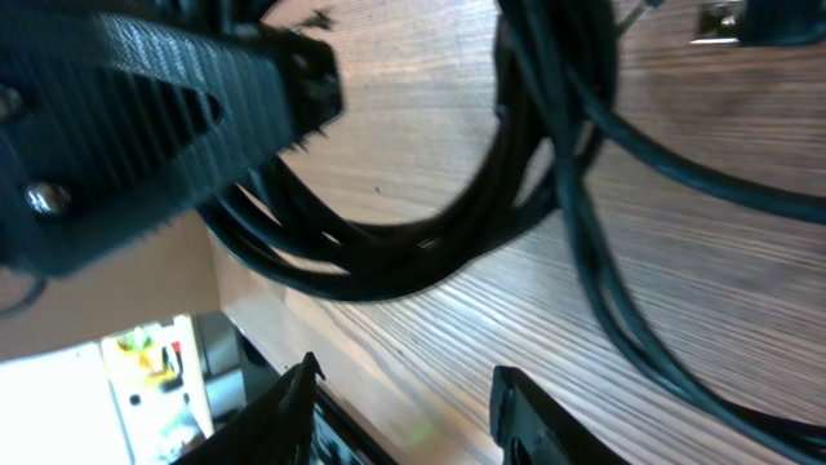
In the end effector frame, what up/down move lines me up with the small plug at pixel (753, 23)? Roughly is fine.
77 mm up.
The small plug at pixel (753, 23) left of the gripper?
no
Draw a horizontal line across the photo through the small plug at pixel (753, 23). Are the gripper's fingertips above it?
No.
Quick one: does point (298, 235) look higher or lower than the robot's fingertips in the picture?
In the picture, point (298, 235) appears higher than the robot's fingertips.
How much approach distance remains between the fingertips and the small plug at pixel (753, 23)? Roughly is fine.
About 85 mm, forward only.
